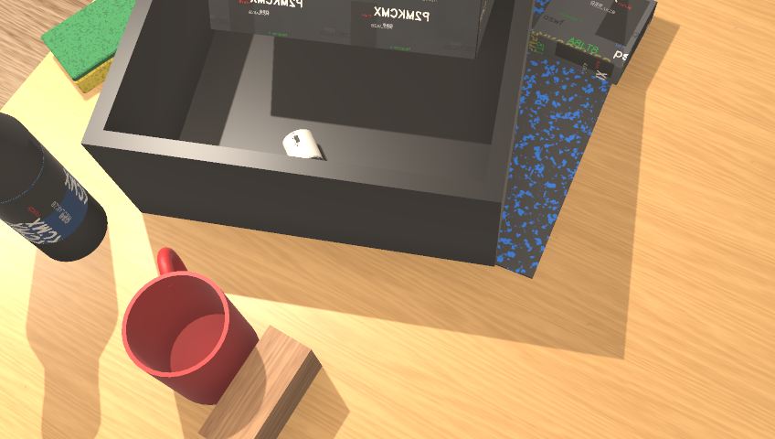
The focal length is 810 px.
1. Estimate how far from the lens point (x=355, y=200) is.
572 millimeters
2. i need the depth for the sponge at pixel (x=90, y=40)
728 millimeters
3. what is distance of the box at pixel (x=592, y=34) to the camera
684 millimeters
4. the depth at point (x=538, y=50)?
708 millimeters
5. Estimate the distance between the camera and the mug at pixel (x=186, y=332).
633 millimeters
6. Need the closer of point (x=122, y=30) and point (x=193, y=396) to the camera.
point (x=193, y=396)
